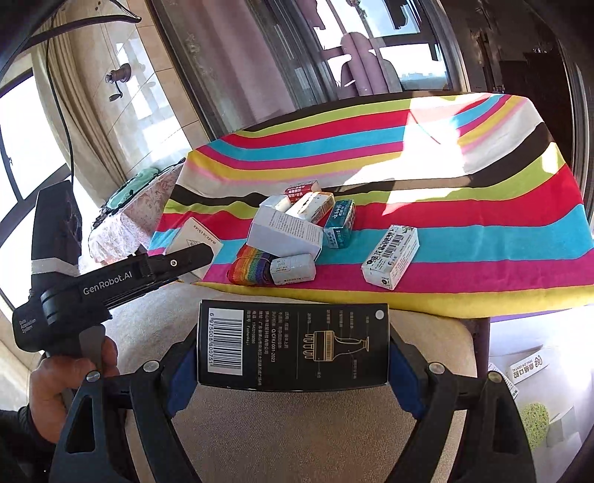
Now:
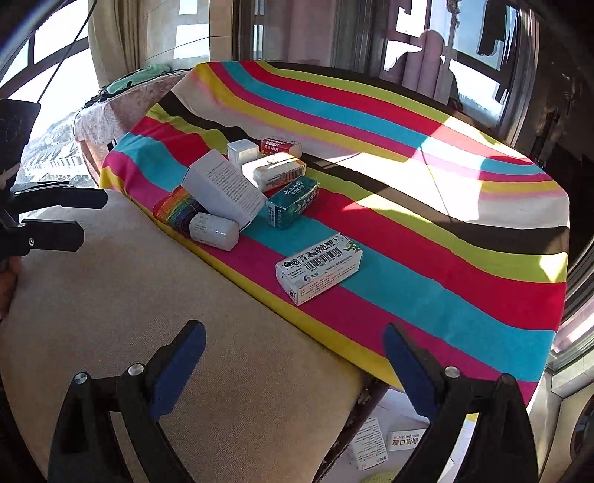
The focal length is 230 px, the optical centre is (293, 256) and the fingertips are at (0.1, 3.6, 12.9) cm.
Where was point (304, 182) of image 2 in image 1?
[342, 204]
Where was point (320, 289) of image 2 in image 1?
[403, 269]
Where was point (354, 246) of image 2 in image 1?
[408, 227]
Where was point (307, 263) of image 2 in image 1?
[384, 254]
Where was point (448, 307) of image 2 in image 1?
[497, 237]
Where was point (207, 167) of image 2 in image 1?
[265, 219]
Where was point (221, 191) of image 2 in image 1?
[287, 234]
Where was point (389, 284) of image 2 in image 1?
[447, 243]
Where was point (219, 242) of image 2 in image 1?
[304, 273]
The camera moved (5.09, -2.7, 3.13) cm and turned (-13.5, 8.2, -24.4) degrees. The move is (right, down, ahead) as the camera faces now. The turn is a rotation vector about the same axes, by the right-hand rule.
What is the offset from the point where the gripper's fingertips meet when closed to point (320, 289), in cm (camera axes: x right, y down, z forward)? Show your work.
Same point in image 1: (403, 269)
Lens distortion: too large to triangulate
Depth: about 19.3 cm
Right of the camera: about 2.4 cm
Down from the camera: about 2.9 cm
Offset = (right, down, depth) - fingertips = (2.4, 2.9, 19.3) - (0.1, 3.6, 12.9) = (2.3, -0.7, 6.4) cm
Between the fingers? no
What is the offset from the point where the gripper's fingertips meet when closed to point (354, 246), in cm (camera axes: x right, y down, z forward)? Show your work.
Same point in image 1: (408, 227)
Lens distortion: too large to triangulate
Depth: about 20.4 cm
Right of the camera: about 5.6 cm
Down from the camera: about -0.9 cm
Offset = (right, down, depth) - fingertips = (5.6, -0.9, 20.4) - (0.1, 3.6, 12.9) = (5.5, -4.5, 7.5) cm
Between the fingers? no
